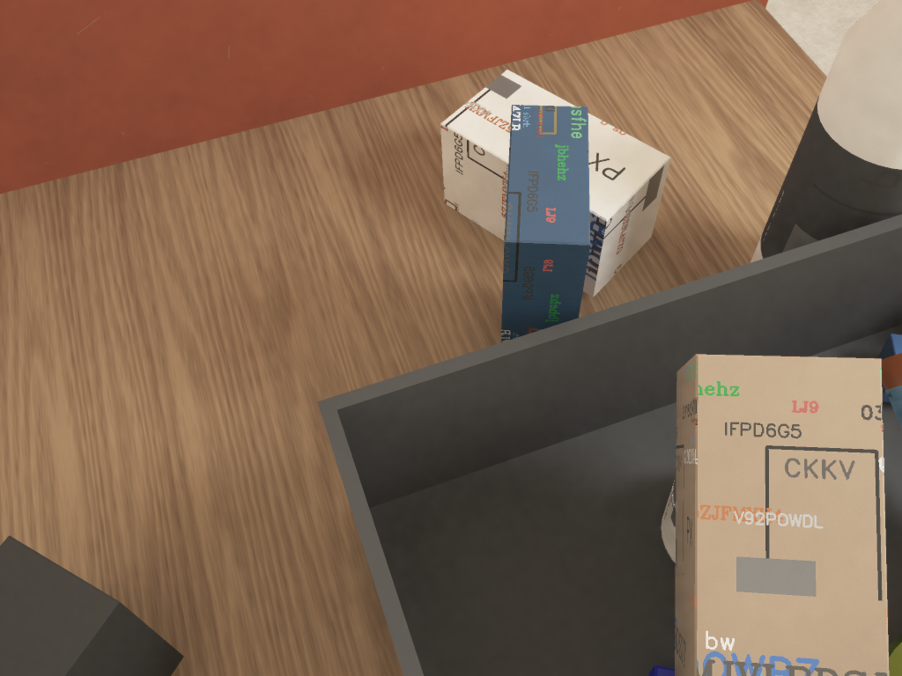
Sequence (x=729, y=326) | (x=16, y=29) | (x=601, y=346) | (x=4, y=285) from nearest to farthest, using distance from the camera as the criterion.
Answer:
(x=601, y=346) < (x=729, y=326) < (x=16, y=29) < (x=4, y=285)

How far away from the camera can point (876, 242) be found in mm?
445

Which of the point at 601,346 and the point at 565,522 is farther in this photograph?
the point at 565,522

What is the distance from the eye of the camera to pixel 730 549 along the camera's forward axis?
1.101ft

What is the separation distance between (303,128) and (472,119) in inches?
6.70

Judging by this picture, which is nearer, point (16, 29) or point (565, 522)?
point (565, 522)

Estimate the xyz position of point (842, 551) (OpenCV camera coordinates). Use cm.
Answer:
(14.9, 8.2, 33.0)

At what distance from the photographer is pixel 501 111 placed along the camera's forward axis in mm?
560

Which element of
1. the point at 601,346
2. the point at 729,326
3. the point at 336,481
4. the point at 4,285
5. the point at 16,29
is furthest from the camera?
the point at 4,285

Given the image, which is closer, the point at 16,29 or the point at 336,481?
the point at 336,481

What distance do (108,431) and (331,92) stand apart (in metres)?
0.307

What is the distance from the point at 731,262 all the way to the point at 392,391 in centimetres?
29.5

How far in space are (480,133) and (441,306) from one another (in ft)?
0.375

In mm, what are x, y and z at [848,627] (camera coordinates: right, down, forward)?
(150, 109, 326)

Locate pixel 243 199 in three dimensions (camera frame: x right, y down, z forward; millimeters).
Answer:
(-151, -101, 628)

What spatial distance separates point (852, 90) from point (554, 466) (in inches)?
9.83

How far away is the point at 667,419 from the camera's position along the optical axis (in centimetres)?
51.5

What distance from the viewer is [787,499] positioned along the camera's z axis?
13.19 inches

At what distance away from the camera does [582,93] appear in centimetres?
67.9

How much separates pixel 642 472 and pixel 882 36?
9.98 inches

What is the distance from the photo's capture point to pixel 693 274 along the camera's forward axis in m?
0.578

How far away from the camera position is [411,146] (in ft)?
2.142

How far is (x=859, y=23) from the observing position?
414 millimetres
